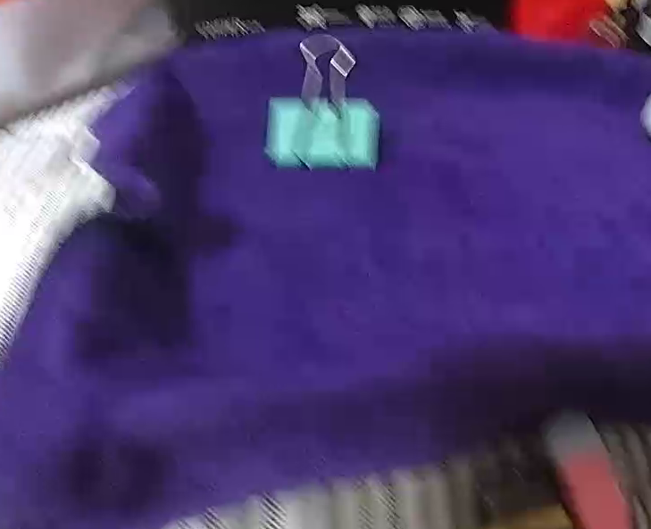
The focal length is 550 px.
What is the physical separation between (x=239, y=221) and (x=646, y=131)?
215 mm

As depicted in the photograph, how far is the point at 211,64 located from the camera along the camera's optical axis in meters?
0.26

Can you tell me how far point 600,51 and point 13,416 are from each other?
31.4cm

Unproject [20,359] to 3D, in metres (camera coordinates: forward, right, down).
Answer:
(0.120, -0.076, 0.018)

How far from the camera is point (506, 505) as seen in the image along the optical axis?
0.403 ft

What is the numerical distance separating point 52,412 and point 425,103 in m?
0.22

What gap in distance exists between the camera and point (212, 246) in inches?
7.70

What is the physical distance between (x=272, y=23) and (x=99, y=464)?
0.31 m

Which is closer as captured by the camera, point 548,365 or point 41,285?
point 548,365

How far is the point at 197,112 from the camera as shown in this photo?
0.822ft

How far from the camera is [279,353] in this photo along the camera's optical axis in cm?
16.1

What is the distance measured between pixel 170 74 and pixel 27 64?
0.357 ft

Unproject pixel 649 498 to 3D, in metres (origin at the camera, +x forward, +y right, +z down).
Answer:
(0.125, 0.092, 0.061)

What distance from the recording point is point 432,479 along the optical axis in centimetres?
13.5

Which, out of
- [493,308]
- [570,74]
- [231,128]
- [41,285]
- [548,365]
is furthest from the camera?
[570,74]

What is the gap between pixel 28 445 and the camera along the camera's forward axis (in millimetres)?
103

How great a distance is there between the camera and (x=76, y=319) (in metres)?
0.13

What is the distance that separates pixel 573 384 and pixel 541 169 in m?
0.14

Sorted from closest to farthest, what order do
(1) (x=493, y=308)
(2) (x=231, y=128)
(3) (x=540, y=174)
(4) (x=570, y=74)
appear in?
(1) (x=493, y=308) → (3) (x=540, y=174) → (2) (x=231, y=128) → (4) (x=570, y=74)

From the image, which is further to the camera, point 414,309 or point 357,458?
point 414,309

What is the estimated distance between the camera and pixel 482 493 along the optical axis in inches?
5.13

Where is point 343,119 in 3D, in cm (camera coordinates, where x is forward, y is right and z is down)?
(22.6, 0.6, -6.2)

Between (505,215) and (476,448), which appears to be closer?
(476,448)
